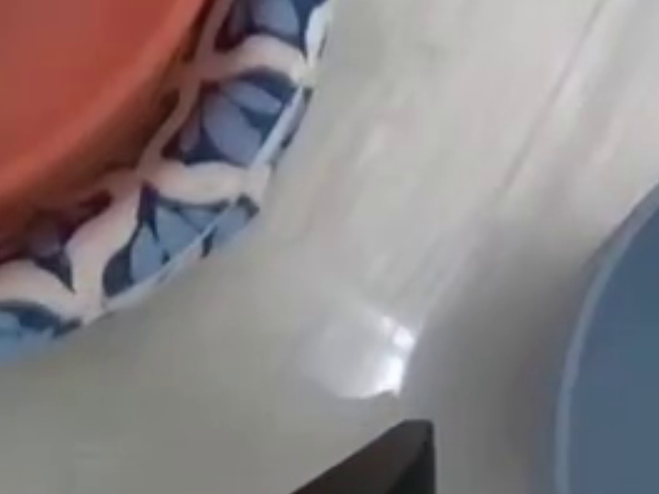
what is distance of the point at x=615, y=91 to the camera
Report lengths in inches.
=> Its depth is about 9.6 in.
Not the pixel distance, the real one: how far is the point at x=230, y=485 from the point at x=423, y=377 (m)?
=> Roughly 0.057 m in a straight line.
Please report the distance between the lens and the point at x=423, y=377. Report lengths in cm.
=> 22.1 cm, roughly.
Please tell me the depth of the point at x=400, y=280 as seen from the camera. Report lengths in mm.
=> Around 225 mm.
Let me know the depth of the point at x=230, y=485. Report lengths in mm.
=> I'd say 210 mm.
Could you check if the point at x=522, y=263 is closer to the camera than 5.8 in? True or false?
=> False.
